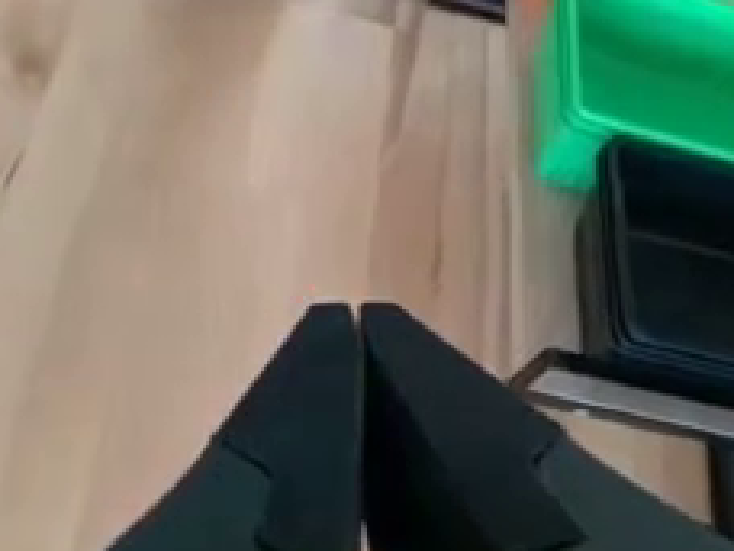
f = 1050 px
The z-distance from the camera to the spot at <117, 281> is 25.1 inches.
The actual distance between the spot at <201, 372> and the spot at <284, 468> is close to 22.4 inches.
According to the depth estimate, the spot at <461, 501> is 2.7 inches from the camera.
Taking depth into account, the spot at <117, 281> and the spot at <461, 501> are 23.2 inches apart.
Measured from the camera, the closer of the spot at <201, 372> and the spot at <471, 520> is the spot at <471, 520>.
